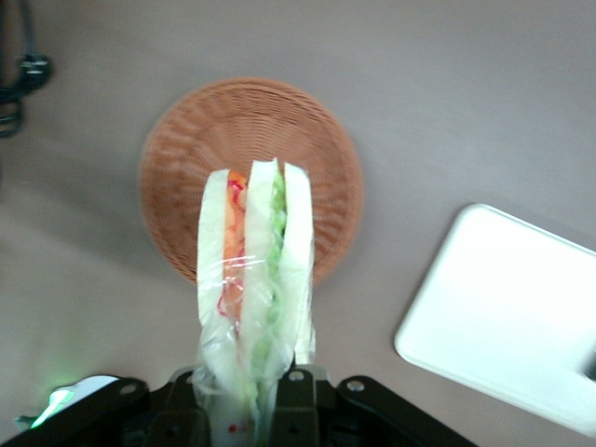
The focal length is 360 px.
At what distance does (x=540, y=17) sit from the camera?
46.7 cm

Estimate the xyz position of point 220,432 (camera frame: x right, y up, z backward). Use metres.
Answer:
(-0.023, -0.060, -0.105)

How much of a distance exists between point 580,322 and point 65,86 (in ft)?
2.736

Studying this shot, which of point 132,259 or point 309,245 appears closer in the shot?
point 309,245

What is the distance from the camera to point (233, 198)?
0.537ft

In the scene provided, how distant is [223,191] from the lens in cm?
16.7

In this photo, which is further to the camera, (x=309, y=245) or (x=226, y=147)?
(x=226, y=147)

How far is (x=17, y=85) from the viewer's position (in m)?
0.498

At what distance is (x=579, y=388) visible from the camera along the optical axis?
569mm

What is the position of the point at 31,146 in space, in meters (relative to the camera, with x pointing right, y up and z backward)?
(-0.395, 0.120, -0.526)

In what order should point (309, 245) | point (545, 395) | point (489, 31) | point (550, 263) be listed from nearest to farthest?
point (309, 245) < point (489, 31) < point (550, 263) < point (545, 395)

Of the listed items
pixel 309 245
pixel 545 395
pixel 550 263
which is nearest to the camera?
pixel 309 245

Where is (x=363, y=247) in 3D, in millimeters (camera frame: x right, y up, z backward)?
(94, -28, -537)

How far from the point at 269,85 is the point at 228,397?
40.6 centimetres

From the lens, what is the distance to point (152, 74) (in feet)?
1.636

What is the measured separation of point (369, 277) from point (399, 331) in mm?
101

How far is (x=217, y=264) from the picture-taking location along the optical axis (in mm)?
141

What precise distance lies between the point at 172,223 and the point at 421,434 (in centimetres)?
47.3

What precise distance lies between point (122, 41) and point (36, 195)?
0.859 feet

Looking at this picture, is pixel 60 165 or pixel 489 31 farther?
pixel 60 165

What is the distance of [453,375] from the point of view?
0.571 meters

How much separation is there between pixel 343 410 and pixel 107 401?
6.7 cm

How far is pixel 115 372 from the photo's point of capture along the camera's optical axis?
596 millimetres
